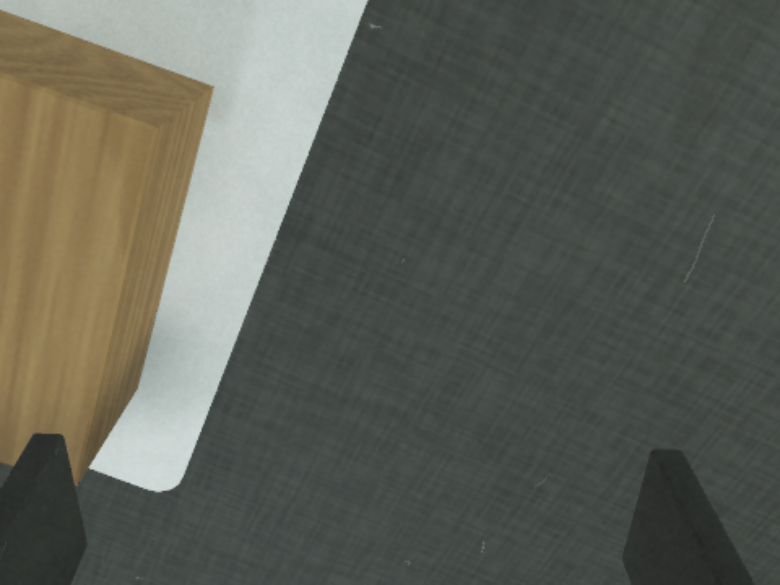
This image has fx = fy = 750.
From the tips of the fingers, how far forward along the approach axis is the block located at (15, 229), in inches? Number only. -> 1.5
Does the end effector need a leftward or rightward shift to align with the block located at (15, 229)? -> left
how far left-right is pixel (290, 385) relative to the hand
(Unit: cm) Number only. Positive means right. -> -2.0
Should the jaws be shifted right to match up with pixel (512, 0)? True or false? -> true
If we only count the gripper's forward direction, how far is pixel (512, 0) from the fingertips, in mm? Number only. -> 81
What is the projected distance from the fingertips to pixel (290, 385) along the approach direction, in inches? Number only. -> 3.1
